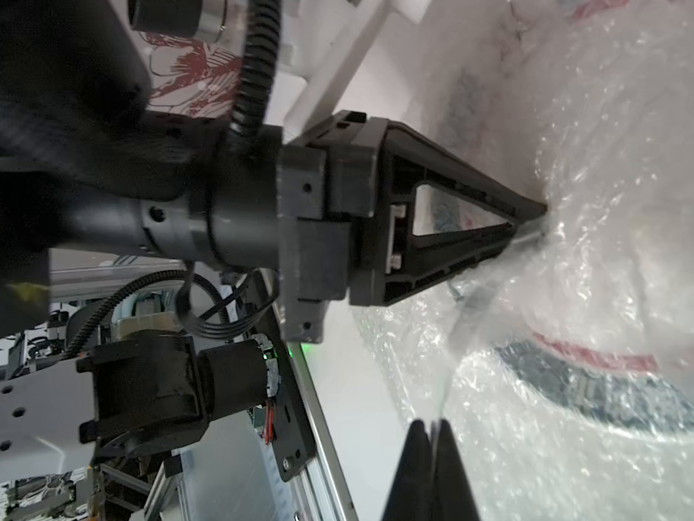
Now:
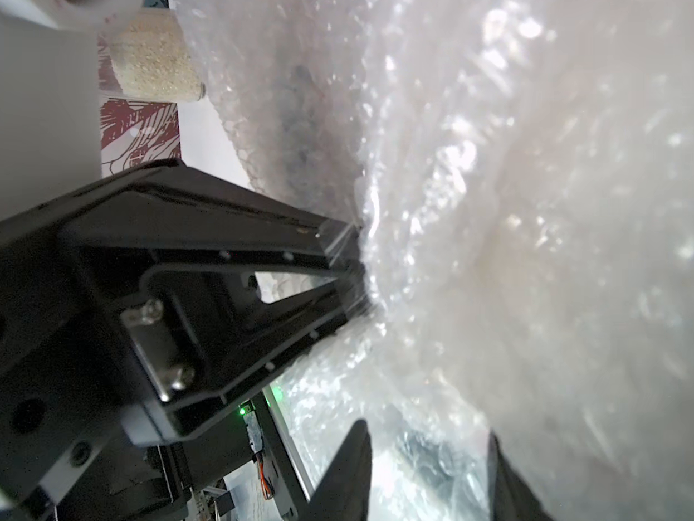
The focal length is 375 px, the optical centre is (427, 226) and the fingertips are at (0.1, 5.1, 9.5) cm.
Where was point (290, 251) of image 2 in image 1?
[491, 195]
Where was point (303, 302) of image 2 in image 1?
[465, 235]
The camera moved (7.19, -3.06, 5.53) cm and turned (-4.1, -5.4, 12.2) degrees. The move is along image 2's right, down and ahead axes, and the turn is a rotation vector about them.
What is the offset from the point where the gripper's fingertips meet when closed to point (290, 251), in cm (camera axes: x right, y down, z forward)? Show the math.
Same point in image 1: (491, 195)
Lens distortion: small
With the camera's turn undone = (491, 195) rotated by (4.1, 5.4, -12.2) degrees = (517, 150)
Parallax in x = 517 - 290 = 227 px
Pixels from centre = 517 - 427 = 90 px
Depth = (focal length * move right - pixels from centre * move ahead) / parallax = (375 * 7.19 - 90 * 5.53) / 227 = (2696.25 - 497.7) / 227 = 2198.55 / 227 = 9.7 cm
Right of the camera = (x - centre x) * depth / focal length = (290 - 427) * 9.7 / 375 = -3.5 cm
Down from the camera = (y - centre y) * depth / focal length = (251 - 226) * 9.7 / 375 = 0.6 cm
Offset = (right, down, depth) - fingertips = (-3.5, 0.6, 9.7) - (0.1, 5.1, 9.5) = (-3.6, -4.5, 0.2) cm
Between the fingers? no
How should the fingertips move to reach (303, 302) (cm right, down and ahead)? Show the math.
Same point in image 1: (465, 235)
Lens distortion: small
With the camera's turn undone = (465, 235) rotated by (4.1, 5.4, -12.2) degrees = (499, 196)
Parallax in x = 499 - 303 = 196 px
Pixels from centre = 499 - 427 = 72 px
Depth = (focal length * move right - pixels from centre * move ahead) / parallax = (375 * 7.19 - 72 * 5.53) / 196 = (2696.25 - 398.16) / 196 = 2298.09 / 196 = 11.7 cm
Right of the camera ≈ -3.9 cm
Down from the camera ≈ 2.2 cm
Offset = (right, down, depth) - fingertips = (-3.9, 2.2, 11.7) - (0.1, 5.1, 9.5) = (-4.0, -2.9, 2.2) cm
Between the fingers? no
